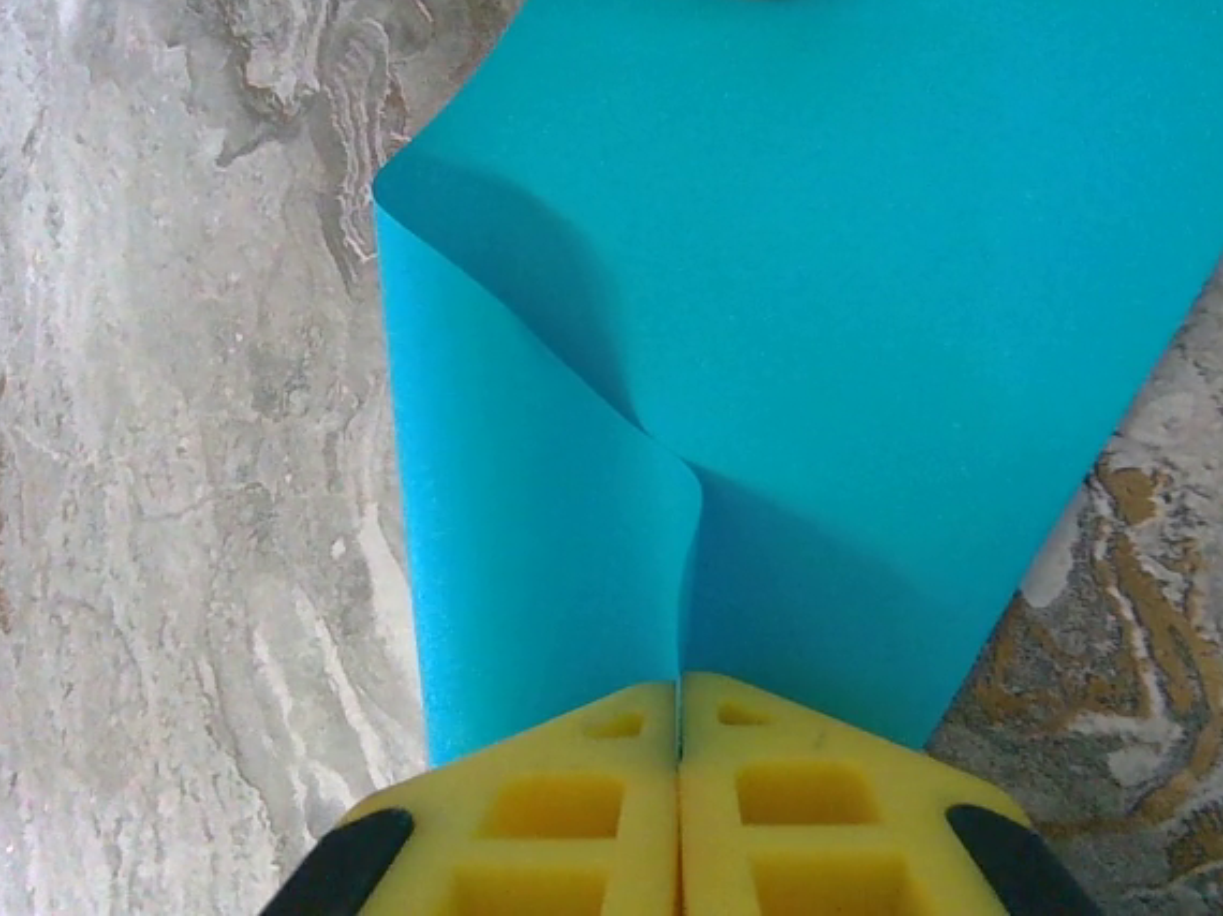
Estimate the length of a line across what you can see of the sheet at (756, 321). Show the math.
Physical size ≈ 9.7 cm
Edges: (387, 335), (1189, 306)
Apparent size = √((1189 - 387)² + (335 - 306)²) = 803 px
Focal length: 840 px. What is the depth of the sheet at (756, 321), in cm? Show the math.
Distance = focal length · physical size / apparent size = 840 · 9.7 / 803 = 10.1 cm
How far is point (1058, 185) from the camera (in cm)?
8.8
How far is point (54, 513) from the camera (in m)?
0.144
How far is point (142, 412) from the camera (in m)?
0.140
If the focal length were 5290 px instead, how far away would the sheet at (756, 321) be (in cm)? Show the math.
Distance = focal length · physical size / apparent size = 5290 · 9.7 / 803 = 63.9 cm
